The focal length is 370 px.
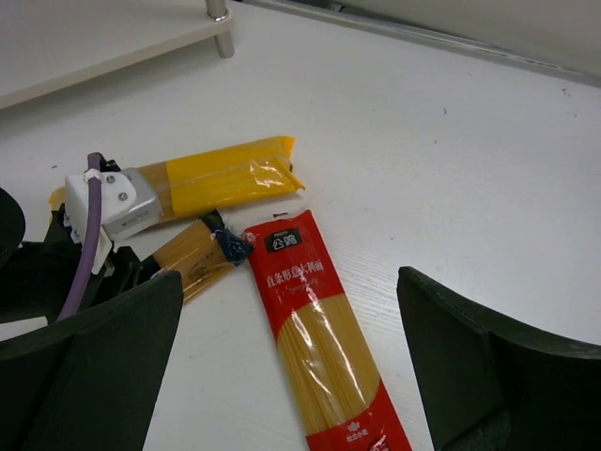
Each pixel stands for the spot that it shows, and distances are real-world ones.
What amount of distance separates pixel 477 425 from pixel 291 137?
1.427ft

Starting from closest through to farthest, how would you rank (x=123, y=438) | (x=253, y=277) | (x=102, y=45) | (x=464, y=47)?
(x=123, y=438) → (x=253, y=277) → (x=102, y=45) → (x=464, y=47)

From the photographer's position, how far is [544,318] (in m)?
0.387

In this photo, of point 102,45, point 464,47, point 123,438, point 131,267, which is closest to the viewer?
point 123,438

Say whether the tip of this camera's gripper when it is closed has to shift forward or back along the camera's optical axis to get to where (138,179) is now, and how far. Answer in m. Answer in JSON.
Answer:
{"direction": "forward", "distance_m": 0.115}

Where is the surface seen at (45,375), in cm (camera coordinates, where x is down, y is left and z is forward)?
(2.8, 4.9, 7.0)

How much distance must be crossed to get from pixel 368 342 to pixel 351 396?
6.3cm

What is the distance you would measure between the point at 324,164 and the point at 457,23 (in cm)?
32.2

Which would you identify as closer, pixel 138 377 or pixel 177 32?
pixel 138 377

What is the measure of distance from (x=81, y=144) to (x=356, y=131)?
1.199 feet

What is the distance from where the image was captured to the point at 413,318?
12.6cm

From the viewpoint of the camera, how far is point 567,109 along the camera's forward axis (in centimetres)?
50.0

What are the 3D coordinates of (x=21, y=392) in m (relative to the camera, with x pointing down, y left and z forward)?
(0.029, 0.050, 0.065)

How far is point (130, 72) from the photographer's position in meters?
0.540

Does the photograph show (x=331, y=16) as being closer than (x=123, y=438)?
No

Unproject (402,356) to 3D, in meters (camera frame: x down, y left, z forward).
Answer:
(0.130, -0.101, 0.374)

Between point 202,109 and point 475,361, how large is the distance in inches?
19.75

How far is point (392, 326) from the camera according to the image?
1.265 feet

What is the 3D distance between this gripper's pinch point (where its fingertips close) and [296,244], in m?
0.246

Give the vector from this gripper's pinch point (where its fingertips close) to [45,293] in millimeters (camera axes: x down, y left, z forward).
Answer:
(27, 177, 112)

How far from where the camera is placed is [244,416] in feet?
1.161

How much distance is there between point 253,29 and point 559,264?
1.741 feet

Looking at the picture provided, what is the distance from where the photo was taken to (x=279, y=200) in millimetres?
449

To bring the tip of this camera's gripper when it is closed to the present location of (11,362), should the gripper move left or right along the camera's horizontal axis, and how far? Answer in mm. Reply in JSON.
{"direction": "left", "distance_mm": 45}

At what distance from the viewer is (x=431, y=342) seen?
0.361ft

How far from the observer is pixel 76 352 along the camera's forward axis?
0.262 ft
